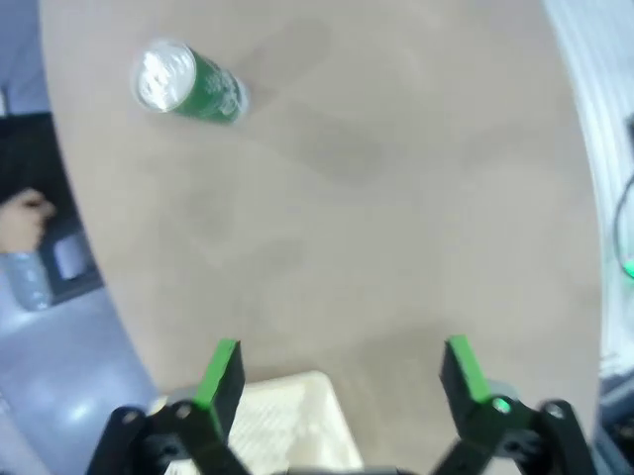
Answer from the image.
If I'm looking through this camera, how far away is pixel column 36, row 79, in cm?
Roughly 114.8 cm

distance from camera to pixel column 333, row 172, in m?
Roughly 0.344 m

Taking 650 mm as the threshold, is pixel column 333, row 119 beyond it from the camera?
No

